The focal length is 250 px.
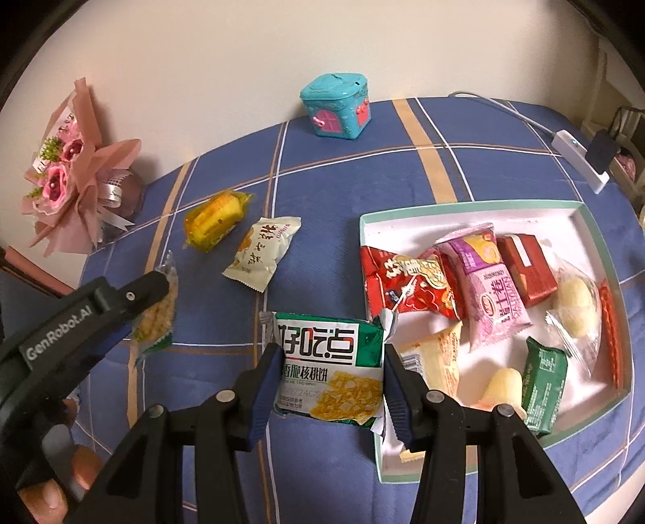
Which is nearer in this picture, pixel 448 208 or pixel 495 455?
pixel 495 455

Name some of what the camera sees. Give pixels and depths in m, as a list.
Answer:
- white box (463, 205): 0.205 m
- green pack (331, 362): 0.107 m

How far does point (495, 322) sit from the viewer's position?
6.16 inches

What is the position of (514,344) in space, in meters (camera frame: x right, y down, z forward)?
(0.167, 0.055, 0.170)

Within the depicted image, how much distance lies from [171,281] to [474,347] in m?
0.226

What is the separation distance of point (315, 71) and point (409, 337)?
0.415m

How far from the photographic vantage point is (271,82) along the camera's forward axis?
1.009 ft

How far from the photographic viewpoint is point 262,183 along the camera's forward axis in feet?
1.056

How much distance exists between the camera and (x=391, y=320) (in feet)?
0.391

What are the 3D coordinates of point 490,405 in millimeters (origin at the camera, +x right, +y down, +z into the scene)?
(119, 89, 135)

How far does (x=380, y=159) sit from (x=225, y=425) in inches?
12.42

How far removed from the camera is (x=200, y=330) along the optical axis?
260 mm

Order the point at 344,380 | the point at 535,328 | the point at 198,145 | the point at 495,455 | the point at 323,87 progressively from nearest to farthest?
1. the point at 495,455
2. the point at 344,380
3. the point at 535,328
4. the point at 323,87
5. the point at 198,145

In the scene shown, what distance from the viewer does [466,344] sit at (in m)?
0.183

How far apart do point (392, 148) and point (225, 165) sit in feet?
0.913

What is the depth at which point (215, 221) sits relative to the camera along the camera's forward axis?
269mm

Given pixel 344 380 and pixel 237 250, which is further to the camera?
pixel 237 250

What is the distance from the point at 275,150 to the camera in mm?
348
